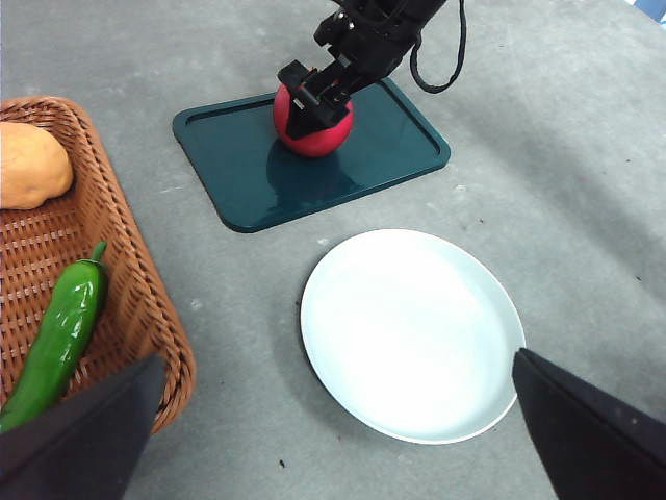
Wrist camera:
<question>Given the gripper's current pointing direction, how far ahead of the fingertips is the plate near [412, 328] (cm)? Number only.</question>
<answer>24.2</answer>
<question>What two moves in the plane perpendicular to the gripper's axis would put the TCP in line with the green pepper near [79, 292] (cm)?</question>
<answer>left: 17.6; down: 6.7</answer>
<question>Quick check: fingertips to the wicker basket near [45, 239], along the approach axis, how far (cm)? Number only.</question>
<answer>24.5</answer>
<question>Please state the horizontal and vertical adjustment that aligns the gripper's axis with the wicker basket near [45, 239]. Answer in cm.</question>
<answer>left: 23.2; down: 5.0</answer>
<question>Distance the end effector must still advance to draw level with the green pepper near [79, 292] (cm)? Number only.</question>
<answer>18.4</answer>
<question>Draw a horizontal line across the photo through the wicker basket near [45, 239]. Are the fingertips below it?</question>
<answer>yes</answer>
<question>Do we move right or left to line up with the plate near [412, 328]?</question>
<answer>right</answer>
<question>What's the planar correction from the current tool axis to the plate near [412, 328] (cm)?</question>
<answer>right: 5.9; down: 12.8</answer>
